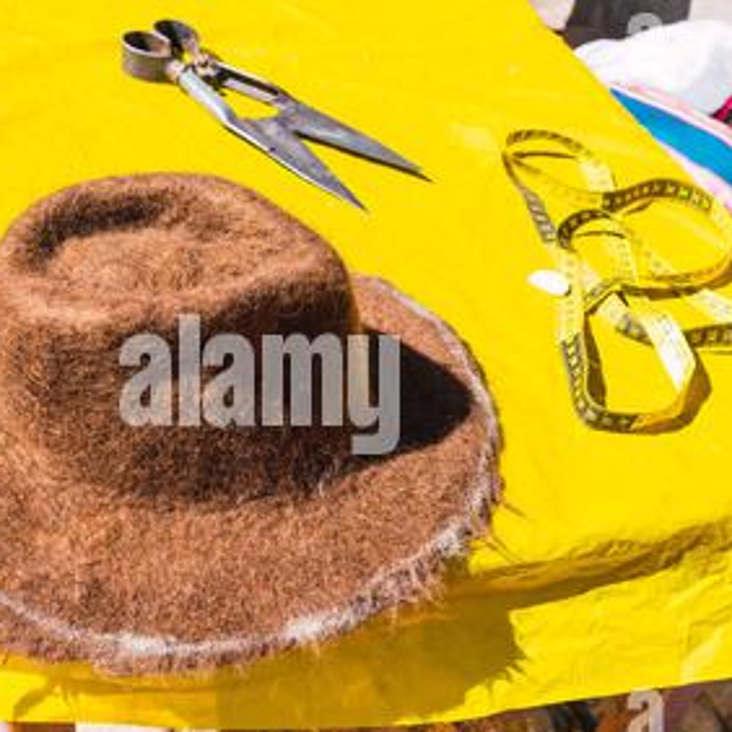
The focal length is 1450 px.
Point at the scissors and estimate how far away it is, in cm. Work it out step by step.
Location: (263, 133)
Opposite edges: (123, 35), (419, 175)
Apparent size = sqrt((419 - 123)**2 + (175 - 35)**2) = 327 px
True size ~ 23.3 cm
Depth = focal length * true size / apparent size = 1450 * 23.3 / 327 = 103.3 cm
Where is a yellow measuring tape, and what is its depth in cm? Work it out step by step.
Location: (626, 273)
Opposite edges: (546, 131), (689, 398)
Apparent size = sqrt((689 - 546)**2 + (398 - 131)**2) = 303 px
True size ~ 19.1 cm
Depth = focal length * true size / apparent size = 1450 * 19.1 / 303 = 91.4 cm
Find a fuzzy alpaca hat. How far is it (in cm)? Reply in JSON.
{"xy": [154, 502], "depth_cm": 74.1}
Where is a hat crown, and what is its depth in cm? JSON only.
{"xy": [146, 292], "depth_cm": 72.4}
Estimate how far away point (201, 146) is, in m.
0.983
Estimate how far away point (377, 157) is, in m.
0.989
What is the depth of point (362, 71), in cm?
107.7
